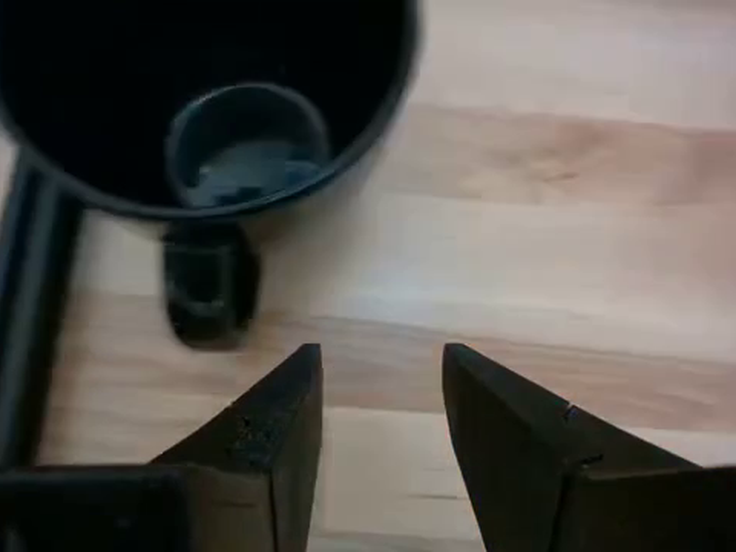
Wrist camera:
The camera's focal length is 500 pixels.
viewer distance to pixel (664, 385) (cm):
21.7
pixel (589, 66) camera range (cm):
24.1
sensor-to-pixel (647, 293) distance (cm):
22.4
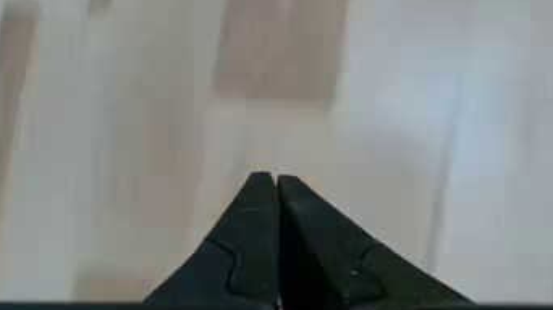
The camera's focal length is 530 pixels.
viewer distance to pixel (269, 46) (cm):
19.6
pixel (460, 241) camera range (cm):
19.6
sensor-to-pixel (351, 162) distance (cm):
19.6
